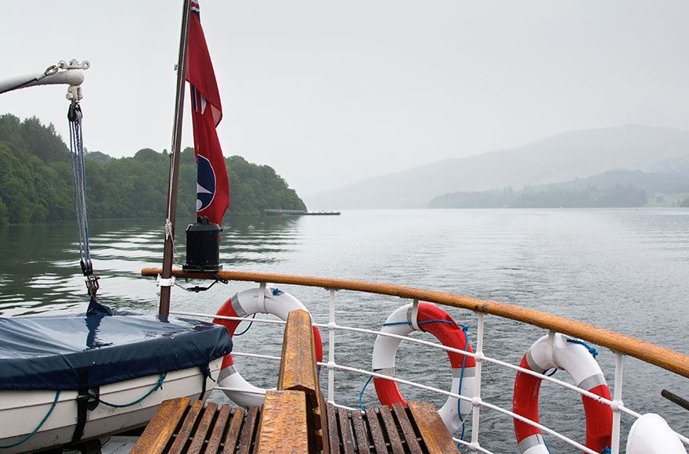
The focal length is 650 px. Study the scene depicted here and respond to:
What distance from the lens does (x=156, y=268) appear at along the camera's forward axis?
4.25 metres

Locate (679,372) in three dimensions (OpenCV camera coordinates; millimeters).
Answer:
(861, 376, 1665)

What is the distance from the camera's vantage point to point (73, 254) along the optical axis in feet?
133

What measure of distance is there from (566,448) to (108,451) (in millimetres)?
7407

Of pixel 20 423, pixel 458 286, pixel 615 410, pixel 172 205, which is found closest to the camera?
pixel 615 410

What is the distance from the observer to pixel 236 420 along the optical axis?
8.45 feet

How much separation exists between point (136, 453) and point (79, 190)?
77.3 inches

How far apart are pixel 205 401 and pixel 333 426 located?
86 cm

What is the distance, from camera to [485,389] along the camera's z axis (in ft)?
36.6

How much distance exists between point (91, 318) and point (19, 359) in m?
0.89

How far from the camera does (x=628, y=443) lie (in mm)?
1403

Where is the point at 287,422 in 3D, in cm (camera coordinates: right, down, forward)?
(-11, 39, 130)

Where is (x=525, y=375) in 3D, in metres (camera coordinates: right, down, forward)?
(0.86, 0.70, 3.07)

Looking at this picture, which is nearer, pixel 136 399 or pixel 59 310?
pixel 136 399

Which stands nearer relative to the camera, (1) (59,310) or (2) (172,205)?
(2) (172,205)

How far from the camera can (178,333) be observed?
303cm

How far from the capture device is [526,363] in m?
2.94

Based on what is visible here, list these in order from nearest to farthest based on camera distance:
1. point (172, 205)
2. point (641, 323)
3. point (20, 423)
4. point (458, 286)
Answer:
point (20, 423) → point (172, 205) → point (641, 323) → point (458, 286)

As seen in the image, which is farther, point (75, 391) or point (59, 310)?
point (59, 310)

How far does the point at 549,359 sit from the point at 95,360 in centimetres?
188

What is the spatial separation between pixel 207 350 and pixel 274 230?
72315mm

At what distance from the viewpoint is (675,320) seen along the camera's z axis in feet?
63.2

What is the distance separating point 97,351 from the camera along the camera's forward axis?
103 inches
